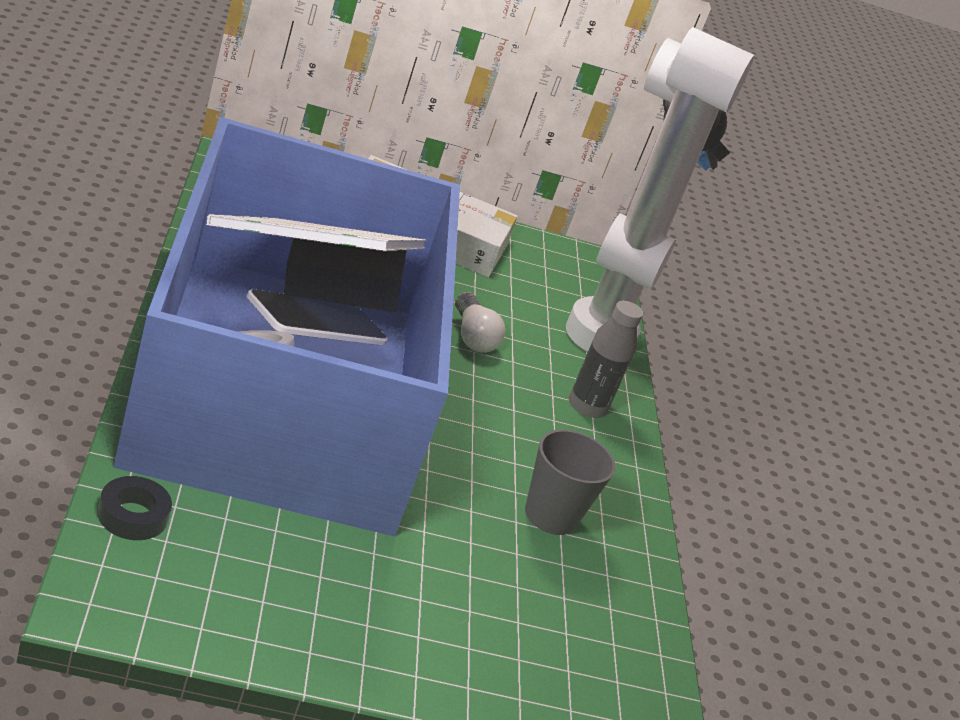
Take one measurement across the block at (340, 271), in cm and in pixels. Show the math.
Actual span ≈ 11.1 cm
Opposite edges: (287, 263), (401, 281)
Apparent span = √((401 - 287)² + (281 - 263)²) = 115 px
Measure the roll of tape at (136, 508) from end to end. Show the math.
Actual span ≈ 5.8 cm
Opposite edges: (100, 499), (168, 516)
Apparent span = √((168 - 100)² + (516 - 499)²) = 70 px
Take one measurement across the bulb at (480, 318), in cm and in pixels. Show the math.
Actual span ≈ 4.4 cm
Opposite edges: (462, 337), (490, 309)
Apparent span = √((490 - 462)² + (337 - 309)²) = 40 px
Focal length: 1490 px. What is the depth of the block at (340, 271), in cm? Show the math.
Depth = focal length × actual span / apparent span = 1490 × 11.1 / 115 = 143.8 cm
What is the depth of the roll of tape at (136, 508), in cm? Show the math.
Depth = focal length × actual span / apparent span = 1490 × 5.8 / 70 = 123.5 cm
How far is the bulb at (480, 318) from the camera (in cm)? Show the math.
Depth = focal length × actual span / apparent span = 1490 × 4.4 / 40 = 163.9 cm
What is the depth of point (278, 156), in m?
1.562
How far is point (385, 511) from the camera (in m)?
1.350
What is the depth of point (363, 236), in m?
1.291
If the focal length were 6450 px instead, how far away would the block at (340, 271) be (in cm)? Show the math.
Depth = focal length × actual span / apparent span = 6450 × 11.1 / 115 = 622.6 cm
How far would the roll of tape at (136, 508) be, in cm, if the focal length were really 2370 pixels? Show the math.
Depth = focal length × actual span / apparent span = 2370 × 5.8 / 70 = 196.4 cm
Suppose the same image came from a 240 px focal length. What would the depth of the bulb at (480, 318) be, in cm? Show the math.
Depth = focal length × actual span / apparent span = 240 × 4.4 / 40 = 26.4 cm
